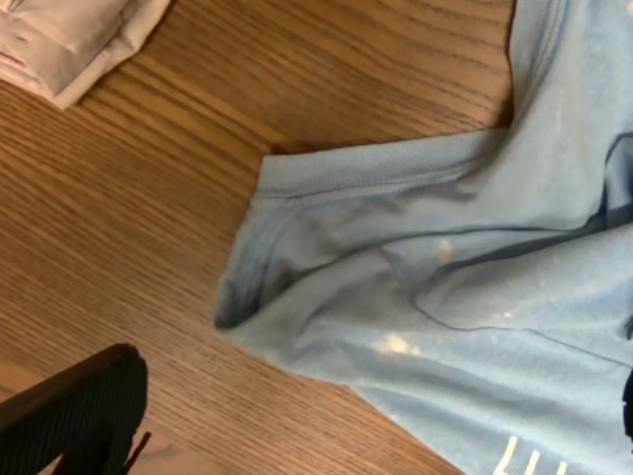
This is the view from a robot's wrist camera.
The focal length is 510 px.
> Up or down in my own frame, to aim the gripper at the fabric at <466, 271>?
down
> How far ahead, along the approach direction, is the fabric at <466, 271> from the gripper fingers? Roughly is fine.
about 11cm
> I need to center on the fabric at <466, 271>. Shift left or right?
right
